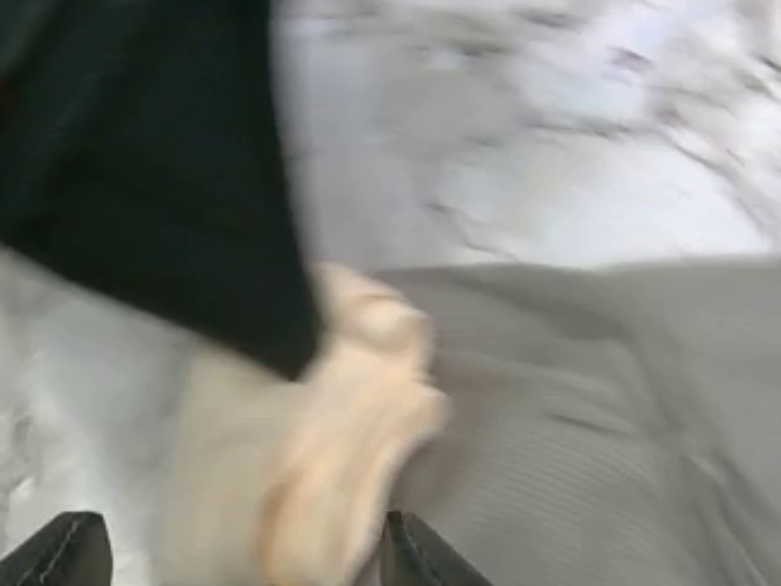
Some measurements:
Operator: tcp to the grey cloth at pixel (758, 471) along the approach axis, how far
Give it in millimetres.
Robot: 47 mm.
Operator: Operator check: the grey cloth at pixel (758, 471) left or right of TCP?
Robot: Right.
